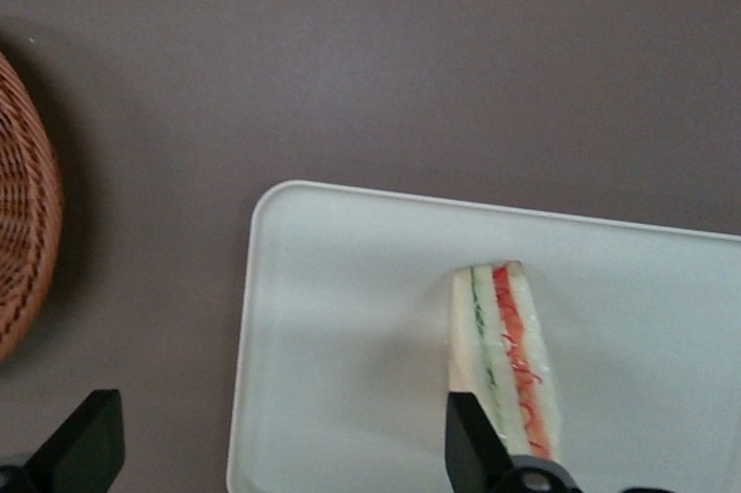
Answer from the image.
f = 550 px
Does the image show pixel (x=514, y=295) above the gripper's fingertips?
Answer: Yes.
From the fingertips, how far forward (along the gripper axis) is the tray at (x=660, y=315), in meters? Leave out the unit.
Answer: 0.21
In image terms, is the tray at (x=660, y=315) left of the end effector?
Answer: No.
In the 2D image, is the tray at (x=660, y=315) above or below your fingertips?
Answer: Above.
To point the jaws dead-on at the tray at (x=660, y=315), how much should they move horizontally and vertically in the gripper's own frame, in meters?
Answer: 0.24 to the right / 0.05 down
